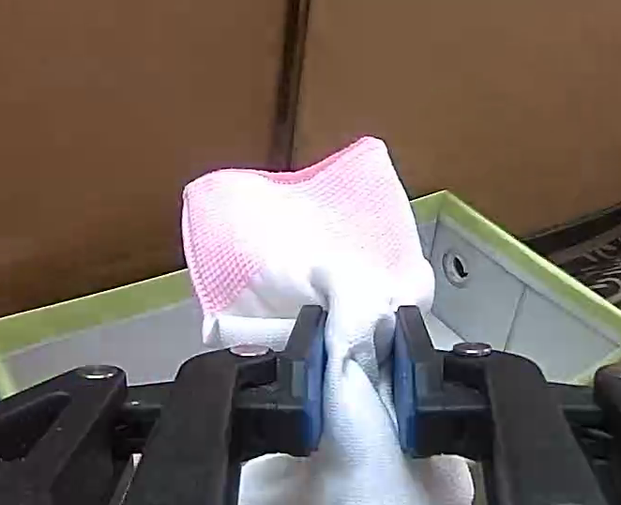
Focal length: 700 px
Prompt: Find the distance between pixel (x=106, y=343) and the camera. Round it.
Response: That's 13 inches.

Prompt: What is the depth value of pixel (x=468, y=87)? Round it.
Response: That's 16 inches.

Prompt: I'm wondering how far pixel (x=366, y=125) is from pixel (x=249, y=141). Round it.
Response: I'd say 3 inches.

